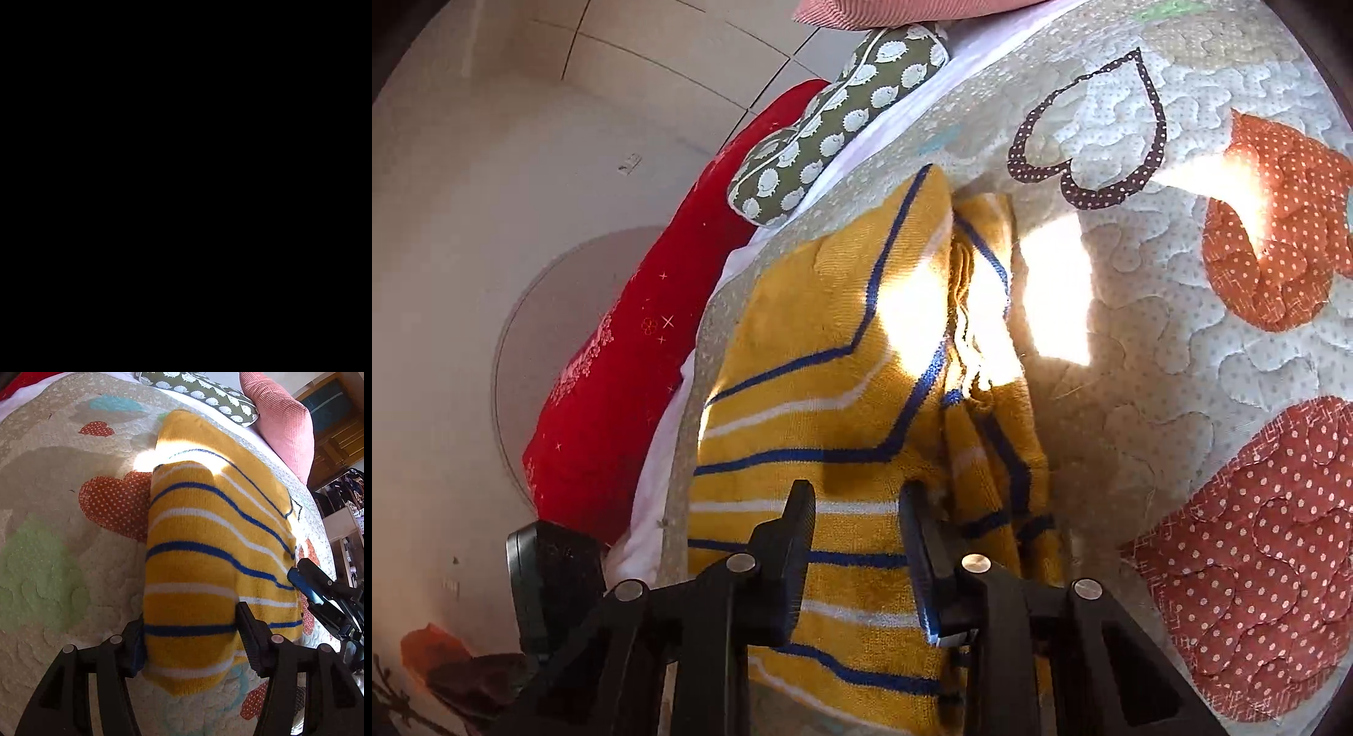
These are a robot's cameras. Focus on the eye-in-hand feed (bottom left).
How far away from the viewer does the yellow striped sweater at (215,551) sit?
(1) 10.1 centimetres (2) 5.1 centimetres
1
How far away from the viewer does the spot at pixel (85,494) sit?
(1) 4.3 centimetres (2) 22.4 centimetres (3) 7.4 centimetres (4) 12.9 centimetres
4
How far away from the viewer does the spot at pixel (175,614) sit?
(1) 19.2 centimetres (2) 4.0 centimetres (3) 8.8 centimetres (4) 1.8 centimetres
3
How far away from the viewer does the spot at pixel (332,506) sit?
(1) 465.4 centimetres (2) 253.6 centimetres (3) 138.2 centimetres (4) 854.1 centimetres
3
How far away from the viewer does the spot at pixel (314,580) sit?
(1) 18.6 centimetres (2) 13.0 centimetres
2
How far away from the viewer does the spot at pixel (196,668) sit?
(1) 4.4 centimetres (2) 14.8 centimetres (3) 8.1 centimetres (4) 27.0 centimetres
3
